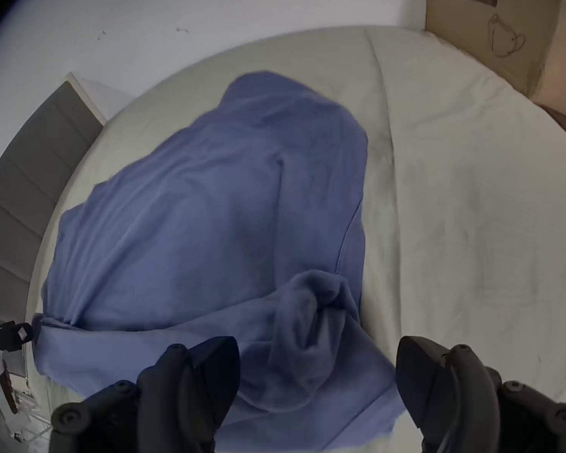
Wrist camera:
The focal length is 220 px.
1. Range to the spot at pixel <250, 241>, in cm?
~18.4 centimeters.
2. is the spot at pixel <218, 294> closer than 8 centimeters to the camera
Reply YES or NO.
NO.
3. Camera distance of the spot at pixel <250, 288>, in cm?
~19.9 centimeters.
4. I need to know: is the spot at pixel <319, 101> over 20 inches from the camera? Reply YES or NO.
NO.
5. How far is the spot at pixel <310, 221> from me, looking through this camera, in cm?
~17.4 centimeters.
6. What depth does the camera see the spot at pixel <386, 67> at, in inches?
~11.5 inches.
